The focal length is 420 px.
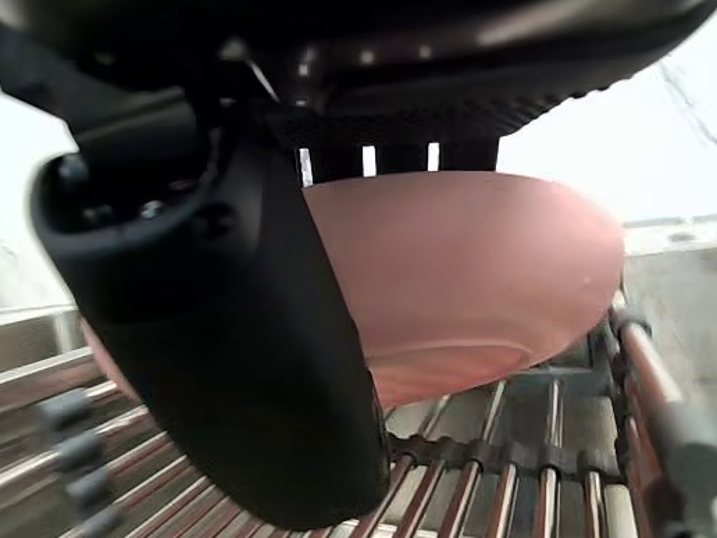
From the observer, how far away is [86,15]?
0.043 m

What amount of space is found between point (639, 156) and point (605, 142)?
29 mm

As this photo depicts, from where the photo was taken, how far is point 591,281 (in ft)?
0.296

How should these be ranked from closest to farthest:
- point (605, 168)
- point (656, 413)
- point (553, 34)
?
point (553, 34)
point (656, 413)
point (605, 168)

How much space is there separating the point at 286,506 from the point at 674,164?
38.2cm

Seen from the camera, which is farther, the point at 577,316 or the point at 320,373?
the point at 577,316

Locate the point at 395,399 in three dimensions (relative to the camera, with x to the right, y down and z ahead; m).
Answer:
(0.008, 0.029, 0.093)

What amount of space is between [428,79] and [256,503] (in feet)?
0.243

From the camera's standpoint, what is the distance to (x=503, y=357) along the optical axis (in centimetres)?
9.1

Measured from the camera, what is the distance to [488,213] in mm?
83

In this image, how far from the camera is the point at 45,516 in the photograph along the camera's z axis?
0.361ft

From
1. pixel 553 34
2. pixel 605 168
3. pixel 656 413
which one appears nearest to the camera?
pixel 553 34

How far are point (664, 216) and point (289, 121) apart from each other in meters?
0.372

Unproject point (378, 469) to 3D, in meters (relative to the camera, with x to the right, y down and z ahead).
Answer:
(0.004, 0.040, 0.082)

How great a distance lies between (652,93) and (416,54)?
37.0 centimetres

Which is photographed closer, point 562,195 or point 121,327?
point 121,327

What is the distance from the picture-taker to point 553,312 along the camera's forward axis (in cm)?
8.9

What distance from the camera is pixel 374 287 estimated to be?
0.267ft

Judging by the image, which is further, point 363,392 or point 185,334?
point 363,392

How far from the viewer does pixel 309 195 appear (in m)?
0.078

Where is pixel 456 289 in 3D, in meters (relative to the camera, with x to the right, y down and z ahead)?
(0.020, 0.004, 0.085)

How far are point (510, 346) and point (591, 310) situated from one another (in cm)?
1.9

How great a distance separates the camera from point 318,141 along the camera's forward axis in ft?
0.228
